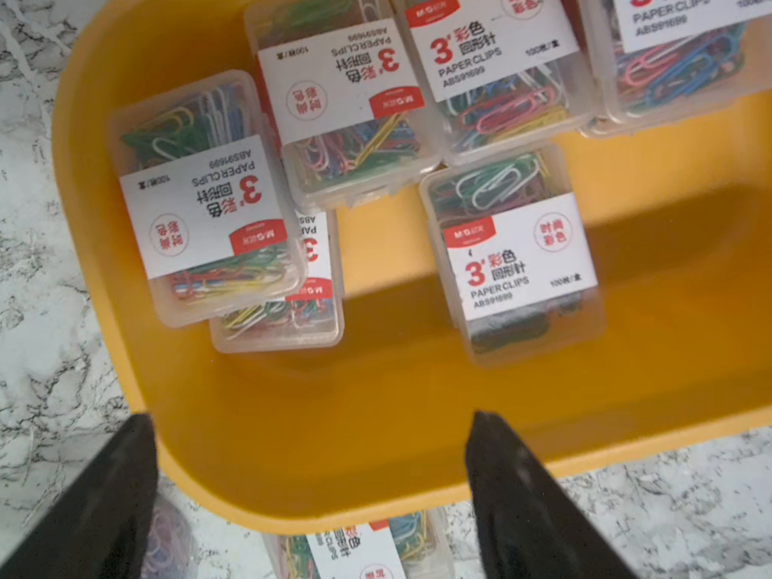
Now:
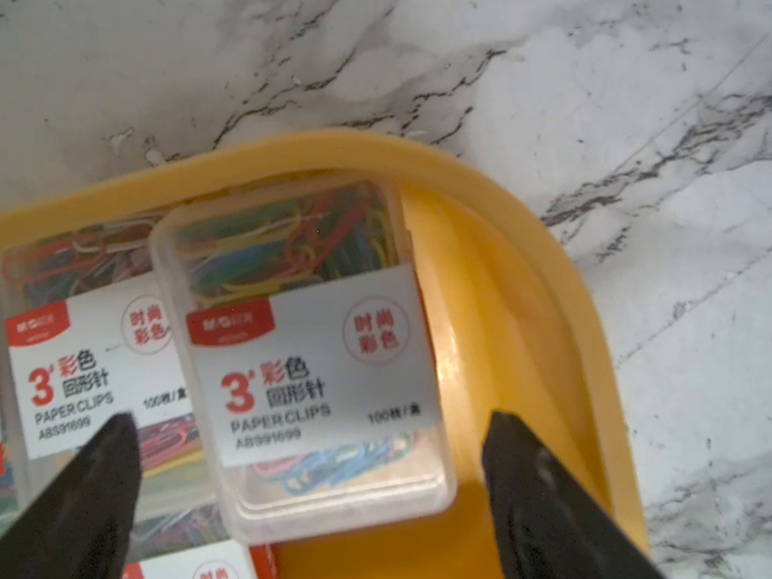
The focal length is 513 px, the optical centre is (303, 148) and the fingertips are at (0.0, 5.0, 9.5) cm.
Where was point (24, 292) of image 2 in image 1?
out of view
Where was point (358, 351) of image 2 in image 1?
out of view
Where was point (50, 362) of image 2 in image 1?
[446, 33]
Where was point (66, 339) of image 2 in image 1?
[457, 16]
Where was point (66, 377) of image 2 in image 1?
[462, 41]
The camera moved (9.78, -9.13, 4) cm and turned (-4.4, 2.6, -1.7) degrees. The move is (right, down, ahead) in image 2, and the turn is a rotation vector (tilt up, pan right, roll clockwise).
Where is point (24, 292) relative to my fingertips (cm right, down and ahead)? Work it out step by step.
Match in image 1: out of view, so can't triangulate
Depth: about 11.8 cm
Right of the camera: about -6.5 cm
Down from the camera: about 3.1 cm
Offset = (right, down, depth) - fingertips = (-6.5, 3.1, 11.8) - (0.0, 5.0, 9.5) = (-6.5, -1.9, 2.3) cm
Between the fingers? no
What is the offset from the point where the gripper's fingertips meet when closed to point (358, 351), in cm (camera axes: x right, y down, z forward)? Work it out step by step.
Match in image 1: out of view, so can't triangulate
Depth: about 9.8 cm
Right of the camera: about 1.0 cm
Down from the camera: about 3.6 cm
Offset = (right, down, depth) - fingertips = (1.0, 3.6, 9.8) - (0.0, 5.0, 9.5) = (1.0, -1.4, 0.3) cm
Between the fingers? maybe
